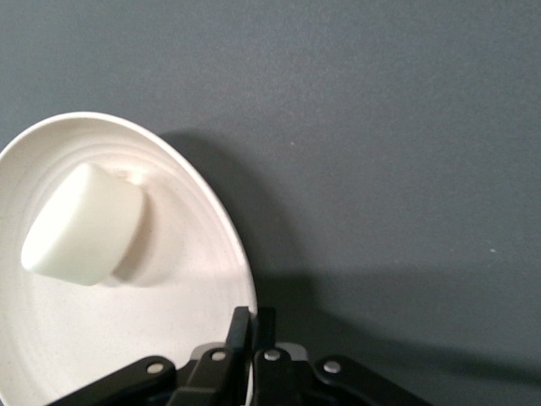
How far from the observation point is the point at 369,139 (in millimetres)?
150

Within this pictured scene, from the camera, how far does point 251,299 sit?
15.5cm

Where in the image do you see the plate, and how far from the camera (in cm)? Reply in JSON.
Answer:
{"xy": [52, 354], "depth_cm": 21.0}

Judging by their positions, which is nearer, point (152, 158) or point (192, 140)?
point (152, 158)

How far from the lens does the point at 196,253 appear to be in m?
0.174

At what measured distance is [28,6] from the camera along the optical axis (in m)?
0.253

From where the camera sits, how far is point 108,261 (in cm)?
17.4

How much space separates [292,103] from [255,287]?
9.4 cm

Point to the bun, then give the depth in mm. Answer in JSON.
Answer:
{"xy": [86, 225], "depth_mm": 161}

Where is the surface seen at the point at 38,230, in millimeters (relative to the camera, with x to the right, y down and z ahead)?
(-103, 12, 160)

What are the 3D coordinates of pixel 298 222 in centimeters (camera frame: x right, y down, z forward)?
(1.3, 0.9, 17.2)

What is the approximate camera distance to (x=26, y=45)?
0.260m

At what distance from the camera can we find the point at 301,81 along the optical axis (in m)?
0.161

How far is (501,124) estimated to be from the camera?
12.7cm

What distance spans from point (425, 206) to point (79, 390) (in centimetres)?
13.3

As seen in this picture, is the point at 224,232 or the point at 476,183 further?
the point at 224,232

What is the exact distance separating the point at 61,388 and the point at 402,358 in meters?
0.190

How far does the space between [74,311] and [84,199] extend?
8.6 cm
